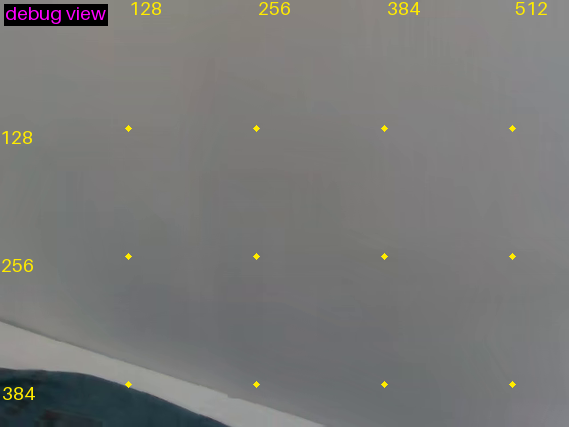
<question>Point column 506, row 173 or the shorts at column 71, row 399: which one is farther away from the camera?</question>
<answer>the shorts at column 71, row 399</answer>
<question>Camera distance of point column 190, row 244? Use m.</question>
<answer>0.471 m</answer>
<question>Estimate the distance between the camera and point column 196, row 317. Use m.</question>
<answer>0.505 m</answer>
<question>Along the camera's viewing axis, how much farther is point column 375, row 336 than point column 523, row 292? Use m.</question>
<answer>0.067 m</answer>
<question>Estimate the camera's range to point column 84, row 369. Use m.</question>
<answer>0.565 m</answer>
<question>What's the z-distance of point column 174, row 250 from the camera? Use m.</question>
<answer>0.483 m</answer>
